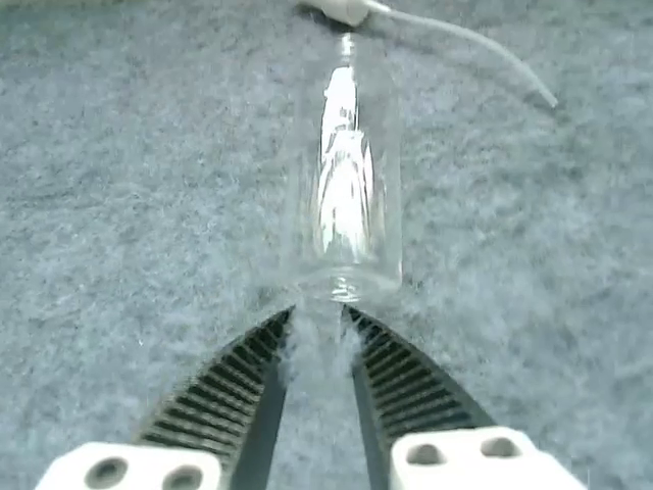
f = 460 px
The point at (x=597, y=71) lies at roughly 201 mm from the camera.
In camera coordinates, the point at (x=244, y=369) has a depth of 104 mm.
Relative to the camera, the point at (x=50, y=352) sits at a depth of 181 mm.
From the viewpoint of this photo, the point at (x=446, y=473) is 71 mm away.
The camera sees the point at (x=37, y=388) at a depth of 176 mm.
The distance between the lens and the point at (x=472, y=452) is 75 mm.
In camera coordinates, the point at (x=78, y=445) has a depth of 164 mm.
